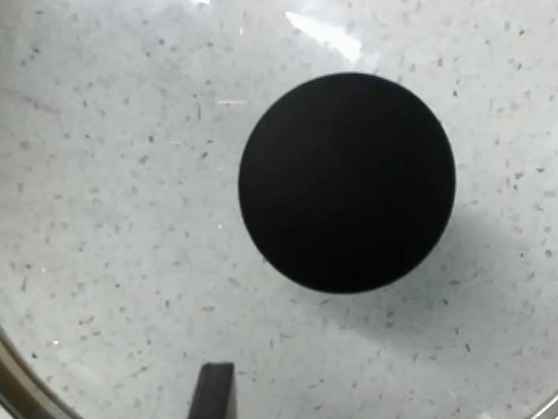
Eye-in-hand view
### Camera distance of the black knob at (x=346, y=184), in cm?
~18.2 centimeters

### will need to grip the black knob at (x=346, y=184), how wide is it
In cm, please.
~5.6 centimeters

